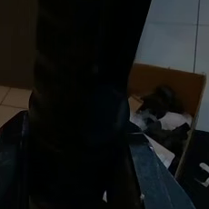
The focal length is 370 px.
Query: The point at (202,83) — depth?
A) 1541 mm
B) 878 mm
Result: B
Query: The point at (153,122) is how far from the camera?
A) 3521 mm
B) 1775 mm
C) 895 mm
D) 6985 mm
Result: C
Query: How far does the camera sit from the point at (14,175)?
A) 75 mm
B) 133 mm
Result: A
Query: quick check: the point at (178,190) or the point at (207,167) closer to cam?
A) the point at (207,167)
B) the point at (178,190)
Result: B
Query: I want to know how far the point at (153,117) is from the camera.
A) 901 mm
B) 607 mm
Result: A
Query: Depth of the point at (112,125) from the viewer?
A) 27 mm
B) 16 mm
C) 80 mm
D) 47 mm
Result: C
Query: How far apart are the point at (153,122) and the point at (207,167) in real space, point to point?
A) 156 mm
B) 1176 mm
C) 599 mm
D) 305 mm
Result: A
